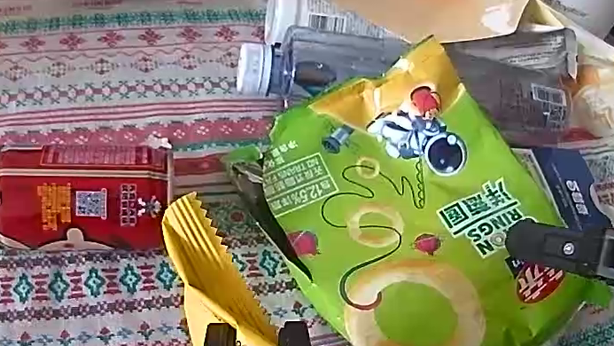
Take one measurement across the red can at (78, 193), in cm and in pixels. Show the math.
True size ≈ 4.6 cm
Edge pixels: (78, 247), (79, 144)
Size in the image = √((79 − 78)² + (247 − 144)²) = 103 px
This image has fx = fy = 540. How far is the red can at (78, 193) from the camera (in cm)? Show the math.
Distance from the camera = focal length × true size / size in the image = 540 × 4.6 / 103 = 24.1 cm
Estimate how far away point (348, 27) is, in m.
0.354
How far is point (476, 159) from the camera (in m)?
0.266
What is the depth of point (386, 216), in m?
0.261
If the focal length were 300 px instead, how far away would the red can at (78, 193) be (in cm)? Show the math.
Distance from the camera = focal length × true size / size in the image = 300 × 4.6 / 103 = 13.4 cm
